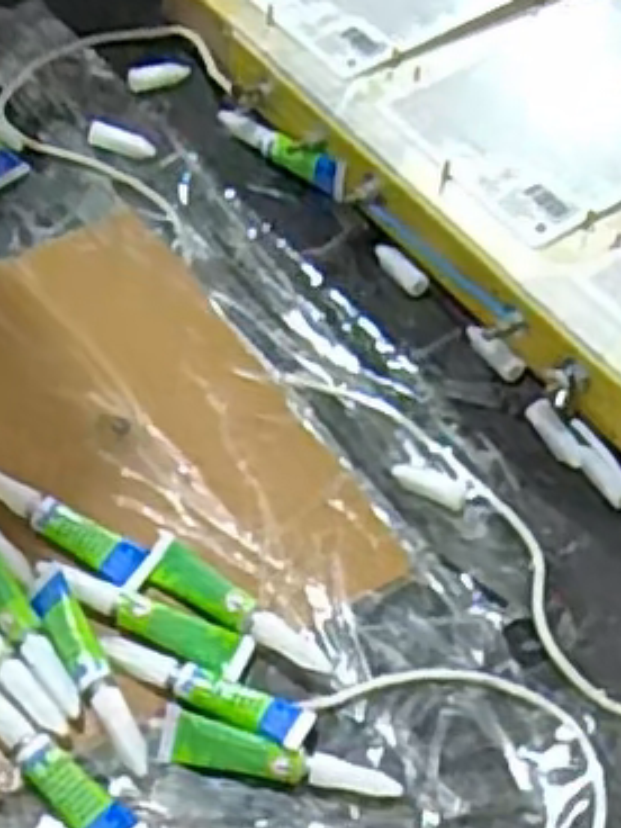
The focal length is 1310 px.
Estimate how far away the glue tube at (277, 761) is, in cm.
45.0
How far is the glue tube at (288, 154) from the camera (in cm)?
63.6
